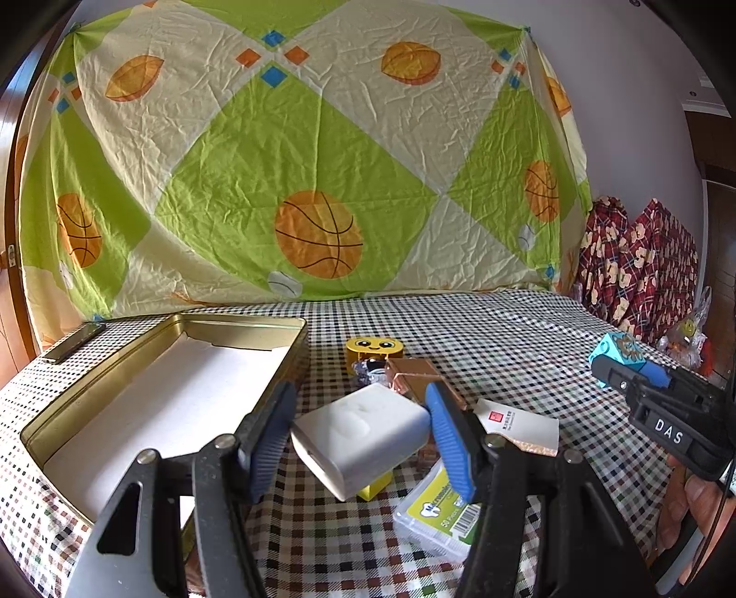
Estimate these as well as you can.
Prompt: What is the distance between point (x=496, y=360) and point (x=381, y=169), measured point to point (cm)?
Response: 36.9 cm

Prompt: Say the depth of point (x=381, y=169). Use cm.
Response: 45.4 cm

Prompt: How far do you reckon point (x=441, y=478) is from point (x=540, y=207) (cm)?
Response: 67.0 cm

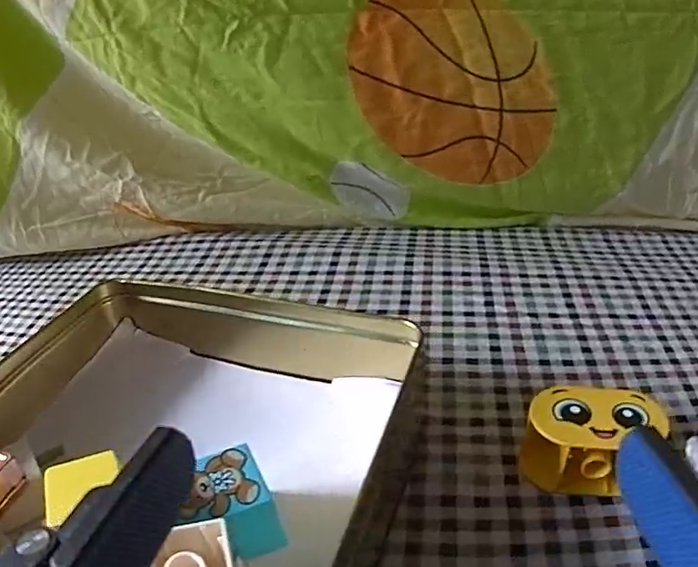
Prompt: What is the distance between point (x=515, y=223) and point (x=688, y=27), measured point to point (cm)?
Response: 22.6 cm

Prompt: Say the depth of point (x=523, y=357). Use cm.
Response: 27.5 cm

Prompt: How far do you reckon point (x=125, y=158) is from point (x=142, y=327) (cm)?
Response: 18.6 cm

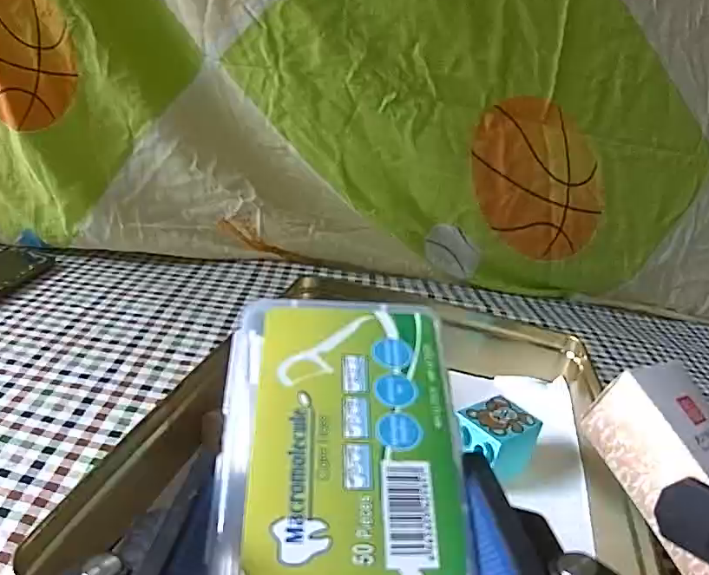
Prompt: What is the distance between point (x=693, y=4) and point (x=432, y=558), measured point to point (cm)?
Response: 61.1 cm

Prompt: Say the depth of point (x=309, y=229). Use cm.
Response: 51.5 cm

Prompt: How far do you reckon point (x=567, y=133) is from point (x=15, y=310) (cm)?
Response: 51.2 cm

